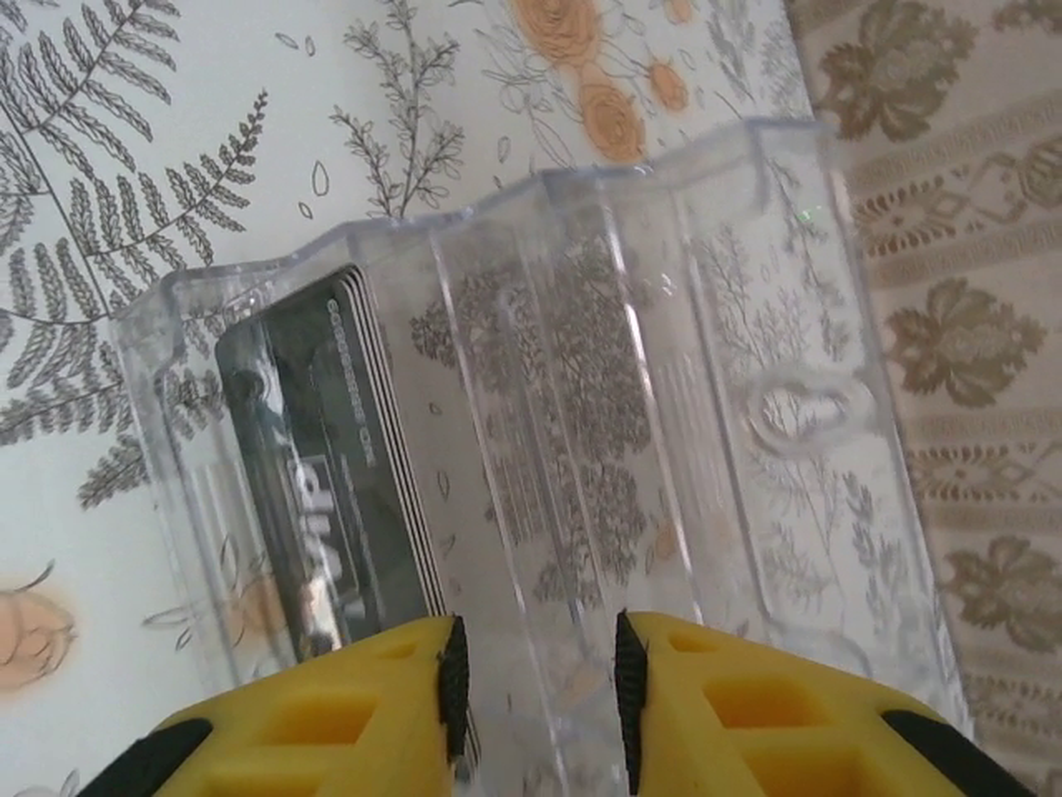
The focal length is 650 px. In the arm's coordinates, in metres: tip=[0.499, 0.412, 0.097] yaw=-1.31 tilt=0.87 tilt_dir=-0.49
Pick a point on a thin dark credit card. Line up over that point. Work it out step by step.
Thin dark credit card: at (304, 364)
Where the gripper would land: (343, 593)
Error right in the image ≈ -0.024 m
Error up in the image ≈ 0.045 m
Image right, in the arm's axes = (cos(yaw), sin(yaw)) = (cos(-1.31), sin(-1.31)) = (0.258, -0.966)
Image up, in the arm's axes = (-sin(yaw), cos(yaw)) = (0.966, 0.258)
Move = error right * image right + error up * image up = -0.024 * (0.258, -0.966) + 0.045 * (0.966, 0.258) = (0.037, 0.035) m
Goal = tip + move = (0.499, 0.412) + (0.037, 0.035) = (0.536, 0.447) m
Distance to move = sqrt(0.037^2 + 0.035^2) = 0.051 m
Lined up already (within 0.02 m)? 0.051 >= 0.02, so no
